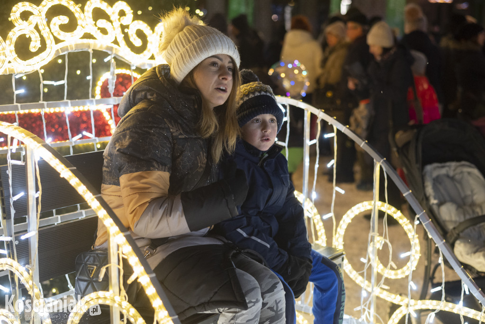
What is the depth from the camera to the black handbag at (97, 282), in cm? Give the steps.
Edge pixels: (75, 286), (139, 286)
Actual size parallel to the image plane ≈ 23.7 cm
Apparent size = 139 - 75 = 64 px
Focal length ≈ 480 px
Distance = focal length × actual size / apparent size = 480 × 23.7 / 64 = 177.8 cm
